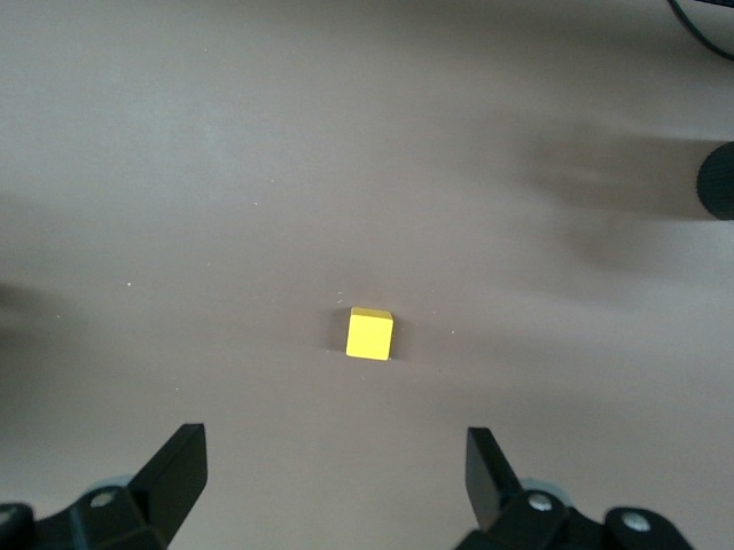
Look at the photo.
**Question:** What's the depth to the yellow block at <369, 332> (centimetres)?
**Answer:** approximately 51.5 cm

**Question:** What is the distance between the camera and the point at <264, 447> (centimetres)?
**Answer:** approximately 58.3 cm

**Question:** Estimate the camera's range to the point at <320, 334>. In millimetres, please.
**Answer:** approximately 563 mm

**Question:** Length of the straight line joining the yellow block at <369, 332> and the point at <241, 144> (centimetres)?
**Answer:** approximately 27.3 cm

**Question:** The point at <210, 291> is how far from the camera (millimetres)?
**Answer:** approximately 557 mm

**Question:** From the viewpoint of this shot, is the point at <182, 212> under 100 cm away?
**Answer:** yes

